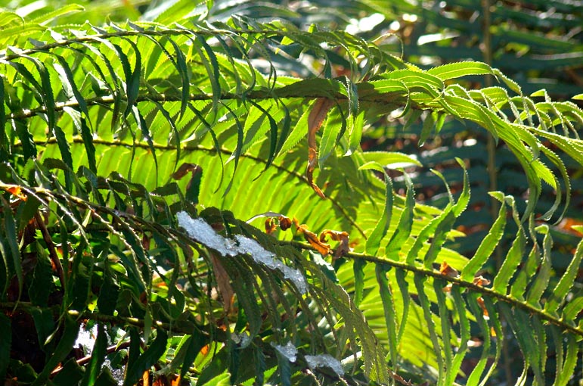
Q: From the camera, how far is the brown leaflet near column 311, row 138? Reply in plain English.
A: I'd estimate 998 millimeters.
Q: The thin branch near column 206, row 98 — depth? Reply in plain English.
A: It's roughly 1019 millimeters from the lens.
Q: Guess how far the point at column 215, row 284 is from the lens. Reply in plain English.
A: Estimated at 917 millimeters.
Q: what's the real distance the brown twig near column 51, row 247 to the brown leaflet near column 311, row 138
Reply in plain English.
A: About 244 millimeters, straight-line.
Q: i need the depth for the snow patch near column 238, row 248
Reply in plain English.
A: The snow patch near column 238, row 248 sits about 895 millimeters away.
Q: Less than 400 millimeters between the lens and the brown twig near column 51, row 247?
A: no
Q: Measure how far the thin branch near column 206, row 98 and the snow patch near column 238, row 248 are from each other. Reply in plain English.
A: My estimate is 183 millimeters.
